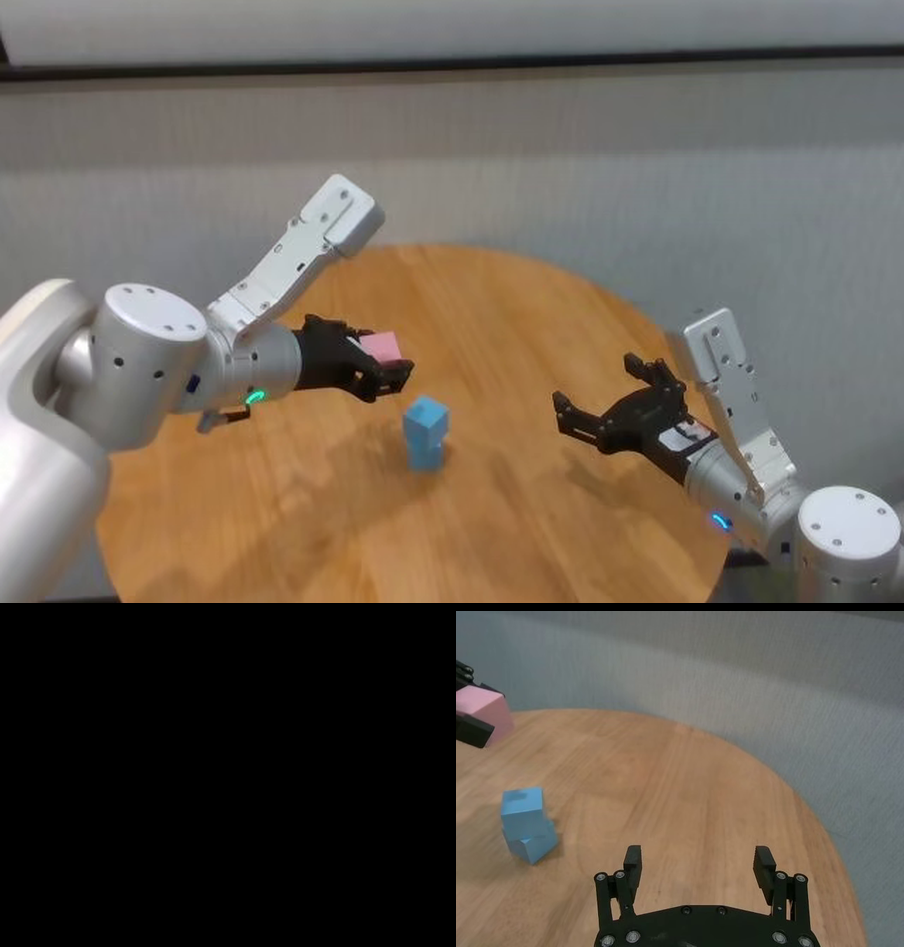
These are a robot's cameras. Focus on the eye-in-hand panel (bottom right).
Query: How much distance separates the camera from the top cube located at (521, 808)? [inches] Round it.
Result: Close to 9 in.
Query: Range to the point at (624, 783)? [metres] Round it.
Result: That's 0.35 m.
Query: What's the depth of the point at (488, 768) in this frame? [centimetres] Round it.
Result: Maybe 35 cm.
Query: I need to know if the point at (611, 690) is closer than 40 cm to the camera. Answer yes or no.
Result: No
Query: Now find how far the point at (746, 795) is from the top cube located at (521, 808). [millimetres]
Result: About 256 mm apart.
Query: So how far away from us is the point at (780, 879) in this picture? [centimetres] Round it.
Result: It's 14 cm away.
